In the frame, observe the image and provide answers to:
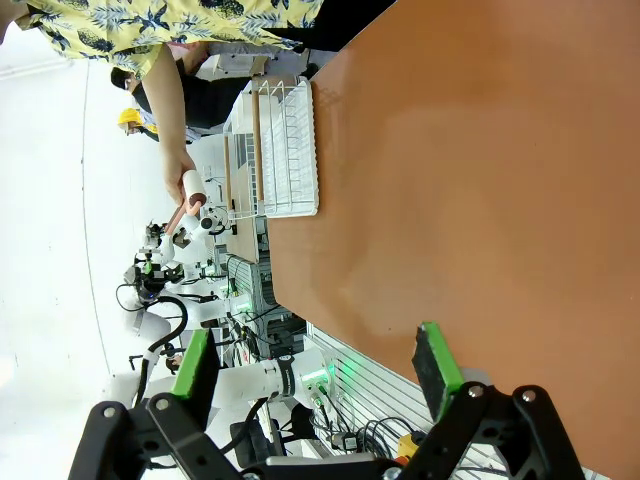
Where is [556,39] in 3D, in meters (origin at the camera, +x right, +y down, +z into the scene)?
(0.228, -0.200, 0.254)

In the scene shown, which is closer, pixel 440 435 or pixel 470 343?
pixel 440 435

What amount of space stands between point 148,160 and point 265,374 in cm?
328.8

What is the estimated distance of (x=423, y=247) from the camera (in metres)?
0.498

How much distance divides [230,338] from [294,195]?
226.6cm

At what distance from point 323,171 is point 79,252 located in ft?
11.541

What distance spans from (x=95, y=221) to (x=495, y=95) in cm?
390.3

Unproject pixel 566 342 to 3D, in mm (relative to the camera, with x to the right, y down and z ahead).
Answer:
(244, 95, 293)

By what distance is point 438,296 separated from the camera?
477mm

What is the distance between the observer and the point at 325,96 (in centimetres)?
72.4

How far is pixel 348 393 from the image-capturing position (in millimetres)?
972

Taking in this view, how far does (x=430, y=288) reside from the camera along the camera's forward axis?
49.2 cm

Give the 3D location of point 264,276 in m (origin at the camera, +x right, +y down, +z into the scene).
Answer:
(-0.347, 0.181, 2.214)

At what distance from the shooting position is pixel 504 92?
0.332 meters

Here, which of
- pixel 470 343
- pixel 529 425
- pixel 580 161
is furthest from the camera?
pixel 470 343

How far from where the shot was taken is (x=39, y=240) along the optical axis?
300.0 centimetres

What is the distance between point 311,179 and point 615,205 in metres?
0.675

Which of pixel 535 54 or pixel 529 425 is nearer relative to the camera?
pixel 529 425

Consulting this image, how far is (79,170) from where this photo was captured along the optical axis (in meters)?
3.191

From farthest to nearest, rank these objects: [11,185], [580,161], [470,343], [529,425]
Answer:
[11,185] → [470,343] → [580,161] → [529,425]

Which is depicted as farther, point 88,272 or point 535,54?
point 88,272

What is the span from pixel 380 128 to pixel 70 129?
3948 millimetres

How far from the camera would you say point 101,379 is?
3267mm
